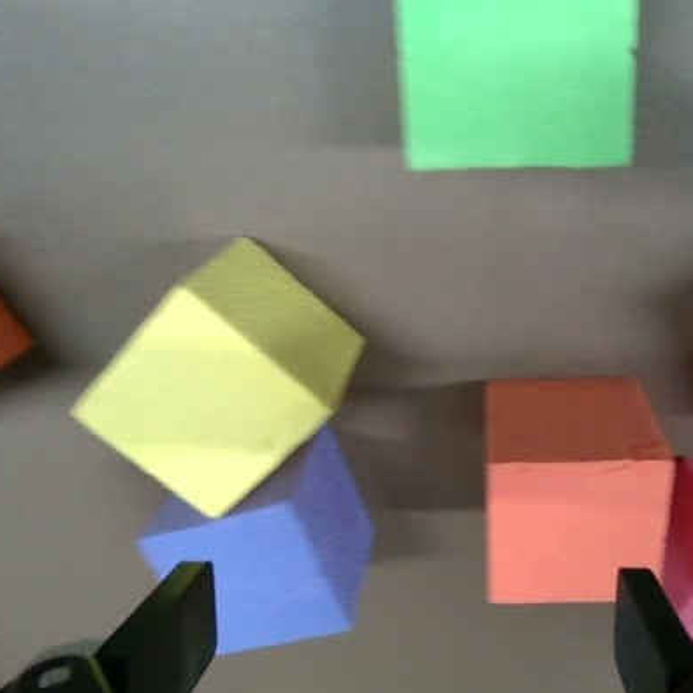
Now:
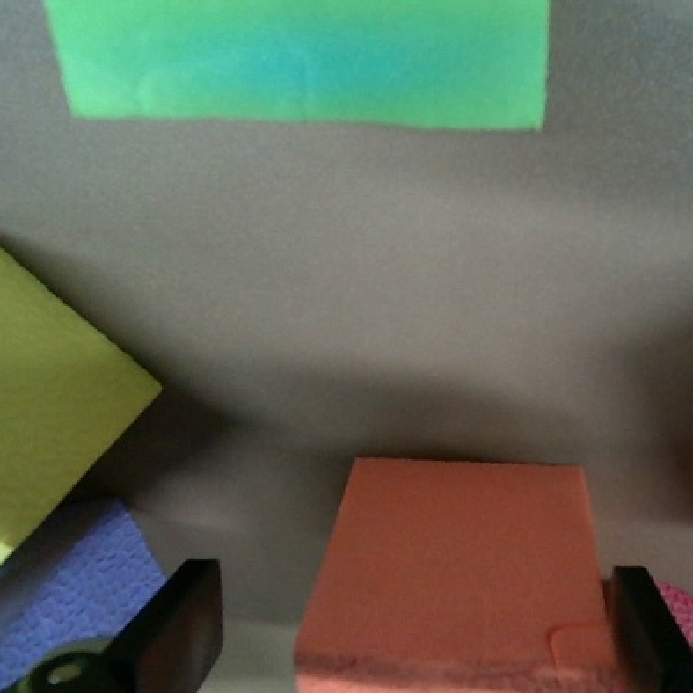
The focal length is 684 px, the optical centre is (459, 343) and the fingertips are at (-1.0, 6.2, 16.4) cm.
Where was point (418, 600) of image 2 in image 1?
[552, 440]
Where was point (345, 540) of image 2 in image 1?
[497, 417]
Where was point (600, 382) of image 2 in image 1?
[643, 319]
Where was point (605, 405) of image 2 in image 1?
[646, 335]
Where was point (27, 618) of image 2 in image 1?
[303, 479]
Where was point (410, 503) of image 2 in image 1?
[531, 398]
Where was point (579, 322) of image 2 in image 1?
[629, 281]
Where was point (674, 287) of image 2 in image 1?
[687, 254]
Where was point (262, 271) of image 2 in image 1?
[434, 261]
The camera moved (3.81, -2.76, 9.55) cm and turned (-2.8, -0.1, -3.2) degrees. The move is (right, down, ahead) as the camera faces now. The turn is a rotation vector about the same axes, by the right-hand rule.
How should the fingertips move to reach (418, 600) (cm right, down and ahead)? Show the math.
Same point in image 1: (552, 440)
Lens distortion: small
Corrected for the turn = (552, 440) rotated by (2.8, 0.1, 3.2) degrees = (548, 411)
Parallax in y = 411 - 600 = -189 px
Pixels from centre = 411 - 343 = 68 px
Depth = (focal length · move down - pixels from centre · move ahead) / parallax = (684 · (-2.76) - 68 · 9.55) / (-189) = (-1887.84 - 649.4) / (-189) = -2537.24 / (-189) = 13.4 cm
Right of the camera = (x - centre x) · depth / focal length = (418 - 459) · 13.4 / 684 = -0.8 cm
Down from the camera = (y - centre y) · depth / focal length = (600 - 343) · 13.4 / 684 = 5.0 cm
From the fingertips = (right, down, depth) - fingertips = (-0.8, 5.0, 13.4) - (-1.0, 6.2, 16.4) = (0.2, -1.2, -3.0) cm
Between the fingers? maybe
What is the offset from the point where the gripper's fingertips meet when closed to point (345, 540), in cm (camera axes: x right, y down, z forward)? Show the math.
Same point in image 1: (497, 417)
Lens distortion: small
Corrected for the turn = (497, 417) rotated by (2.8, 0.1, 3.2) degrees = (495, 385)
Parallax in y = 385 - 540 = -155 px
Pixels from centre = 385 - 343 = 42 px
Depth = (focal length · move down - pixels from centre · move ahead) / parallax = (684 · (-2.76) - 42 · 9.55) / (-155) = (-1887.84 - 401.1) / (-155) = -2288.94 / (-155) = 14.8 cm
Right of the camera = (x - centre x) · depth / focal length = (345 - 459) · 14.8 / 684 = -2.5 cm
Down from the camera = (y - centre y) · depth / focal length = (540 - 343) · 14.8 / 684 = 4.3 cm
From the fingertips = (right, down, depth) - fingertips = (-2.5, 4.3, 14.8) - (-1.0, 6.2, 16.4) = (-1.5, -1.9, -1.6) cm
Between the fingers? no
